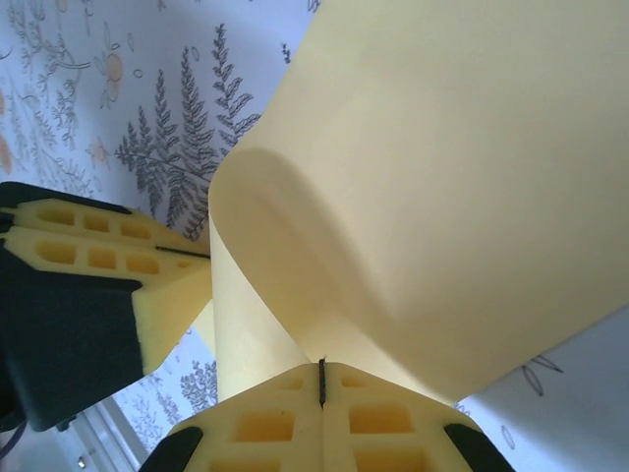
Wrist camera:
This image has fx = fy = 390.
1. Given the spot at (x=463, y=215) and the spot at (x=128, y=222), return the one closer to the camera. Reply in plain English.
Looking at the spot at (x=463, y=215) and the spot at (x=128, y=222), the camera sits closer to the spot at (x=463, y=215).
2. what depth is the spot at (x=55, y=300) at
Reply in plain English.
Measured from the camera, the spot at (x=55, y=300) is 0.097 meters away.
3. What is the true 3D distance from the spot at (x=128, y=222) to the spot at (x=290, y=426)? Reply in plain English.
The distance of the spot at (x=128, y=222) from the spot at (x=290, y=426) is about 0.100 meters.
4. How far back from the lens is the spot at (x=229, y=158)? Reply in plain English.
Relative to the camera, the spot at (x=229, y=158) sits at a depth of 0.128 meters.
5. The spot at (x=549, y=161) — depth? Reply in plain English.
The spot at (x=549, y=161) has a depth from the camera of 0.074 meters.
